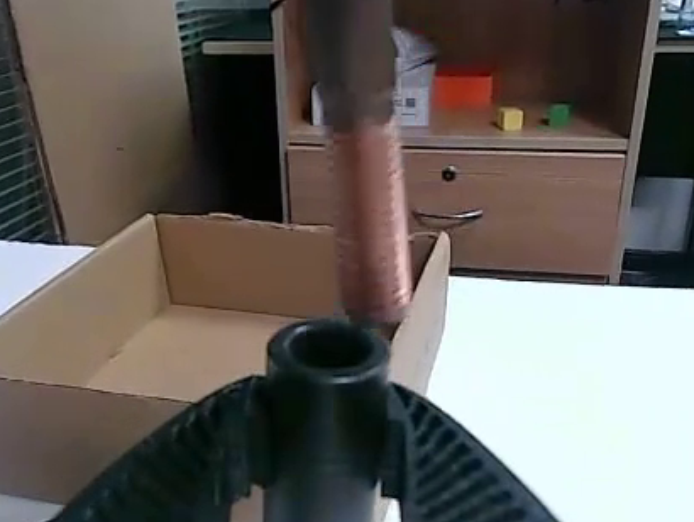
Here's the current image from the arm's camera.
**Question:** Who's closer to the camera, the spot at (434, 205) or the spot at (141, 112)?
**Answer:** The spot at (434, 205) is the nearer one.

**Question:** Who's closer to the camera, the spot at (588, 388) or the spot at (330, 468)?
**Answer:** The spot at (330, 468) is the nearer one.

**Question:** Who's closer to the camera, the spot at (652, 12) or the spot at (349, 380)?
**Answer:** The spot at (349, 380) is the nearer one.

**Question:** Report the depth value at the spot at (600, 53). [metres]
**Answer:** The depth is 1.351 metres.

